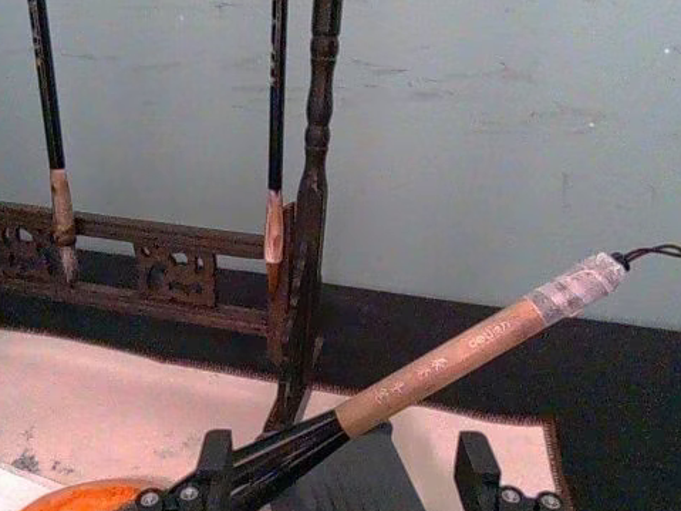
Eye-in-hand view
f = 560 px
distance from camera to pixel x=617, y=37: 0.391 meters
range to pixel x=44, y=436: 0.300 meters
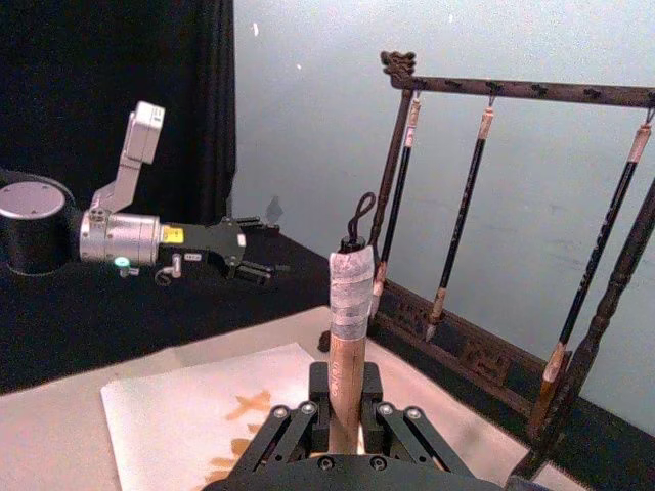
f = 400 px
distance from camera to pixel x=383, y=153: 0.707 meters
range to pixel x=651, y=216: 0.295 meters
